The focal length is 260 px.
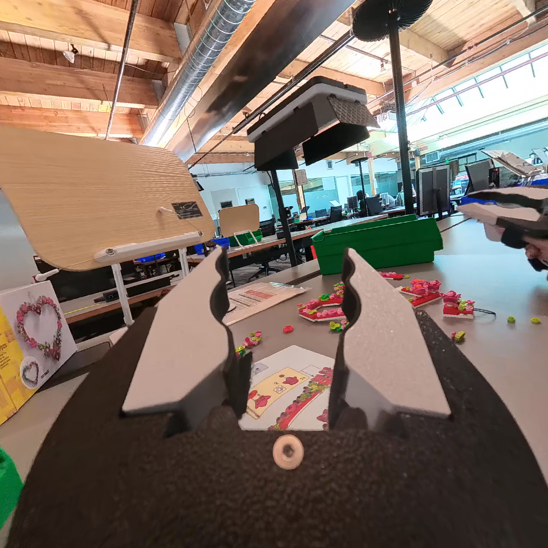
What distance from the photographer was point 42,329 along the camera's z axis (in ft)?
1.367

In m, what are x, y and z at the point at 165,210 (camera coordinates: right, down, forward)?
(-0.221, -0.132, 0.538)

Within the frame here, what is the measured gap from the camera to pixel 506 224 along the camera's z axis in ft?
1.093

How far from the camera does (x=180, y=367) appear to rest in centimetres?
7.1

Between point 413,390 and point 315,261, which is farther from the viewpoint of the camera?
point 315,261

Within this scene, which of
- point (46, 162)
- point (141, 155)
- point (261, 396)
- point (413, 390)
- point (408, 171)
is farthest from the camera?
point (408, 171)

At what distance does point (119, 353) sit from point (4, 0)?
4025 millimetres

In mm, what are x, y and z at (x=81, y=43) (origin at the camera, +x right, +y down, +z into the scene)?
(-1967, -2373, 2734)

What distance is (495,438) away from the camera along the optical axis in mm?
53

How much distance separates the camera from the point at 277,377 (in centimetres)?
26.9

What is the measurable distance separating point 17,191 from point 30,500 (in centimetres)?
48.1

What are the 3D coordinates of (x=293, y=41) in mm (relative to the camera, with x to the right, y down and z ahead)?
(189, -2106, 2315)

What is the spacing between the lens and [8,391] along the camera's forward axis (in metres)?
0.324

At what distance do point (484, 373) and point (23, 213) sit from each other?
0.581 meters

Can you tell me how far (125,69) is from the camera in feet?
12.261

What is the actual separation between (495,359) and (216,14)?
10.078 feet

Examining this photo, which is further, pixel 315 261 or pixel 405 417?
pixel 315 261

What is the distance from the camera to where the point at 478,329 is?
0.921 ft

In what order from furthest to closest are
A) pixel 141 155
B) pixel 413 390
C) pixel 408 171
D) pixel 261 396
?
pixel 408 171
pixel 141 155
pixel 261 396
pixel 413 390

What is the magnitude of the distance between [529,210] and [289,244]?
61.5cm

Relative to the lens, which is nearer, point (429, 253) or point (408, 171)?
point (429, 253)

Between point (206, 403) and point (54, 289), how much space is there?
277.4 cm

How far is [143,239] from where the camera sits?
0.492m
